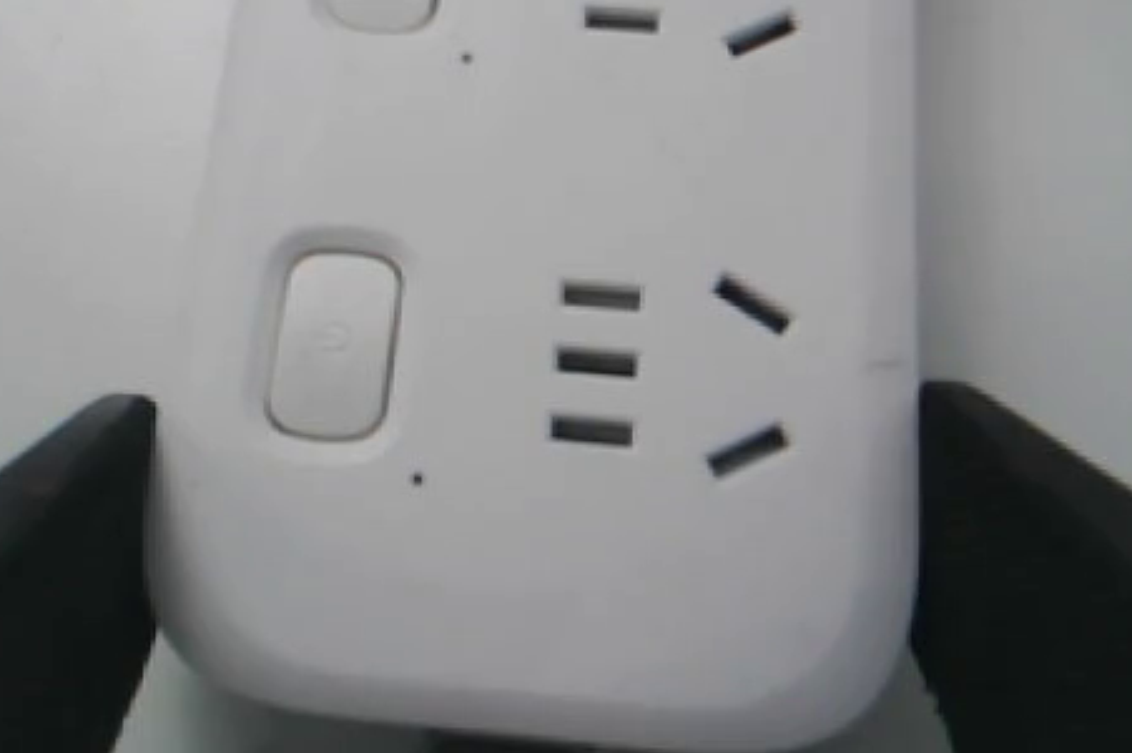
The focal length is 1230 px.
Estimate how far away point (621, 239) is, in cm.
10.9
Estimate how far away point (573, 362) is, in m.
0.106
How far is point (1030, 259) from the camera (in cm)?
14.6
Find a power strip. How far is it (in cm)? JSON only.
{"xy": [550, 156], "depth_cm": 11.1}
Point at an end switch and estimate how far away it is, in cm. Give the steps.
Pixel: (337, 340)
Edges: (321, 437), (347, 253)
Span in pixels = √((347 − 321)² + (437 − 253)²) = 186 px
Actual span ≈ 1.6 cm
Distance = focal length × actual span ÷ span in pixels = 1230 × 1.6 ÷ 186 = 10.6 cm
